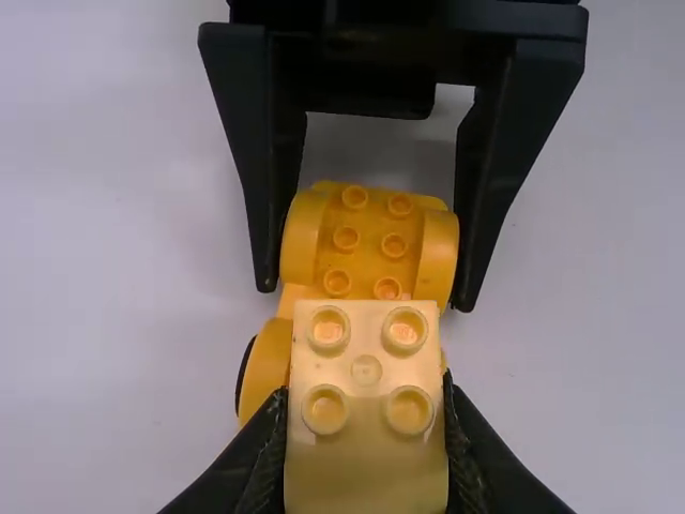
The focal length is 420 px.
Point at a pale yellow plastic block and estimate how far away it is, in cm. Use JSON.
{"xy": [365, 452], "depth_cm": 8.3}
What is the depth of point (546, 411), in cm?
14.2
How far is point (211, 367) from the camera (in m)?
0.15
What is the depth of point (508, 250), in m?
0.17
